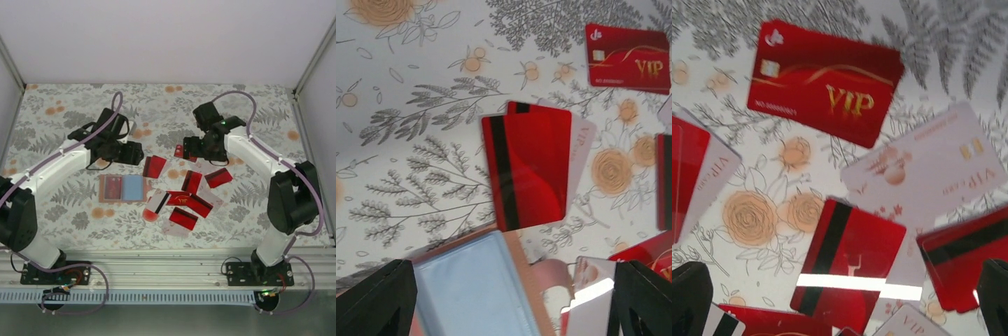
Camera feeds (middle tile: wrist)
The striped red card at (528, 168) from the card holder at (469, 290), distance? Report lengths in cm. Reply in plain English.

Straight-line distance, the striped red card at (528, 168) to the card holder at (469, 290): 9.6 cm.

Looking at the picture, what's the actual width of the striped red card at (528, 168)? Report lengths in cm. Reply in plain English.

From the image, the width of the striped red card at (528, 168) is estimated at 6.6 cm.

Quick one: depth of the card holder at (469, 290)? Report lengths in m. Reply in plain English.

The camera is separated from the card holder at (469, 290) by 0.204 m.

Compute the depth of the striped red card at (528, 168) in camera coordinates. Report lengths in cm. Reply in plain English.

From the viewpoint of this photo, the striped red card at (528, 168) is 23.1 cm away.

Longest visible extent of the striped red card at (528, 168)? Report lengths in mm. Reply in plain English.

The maximum extent of the striped red card at (528, 168) is roughly 93 mm.

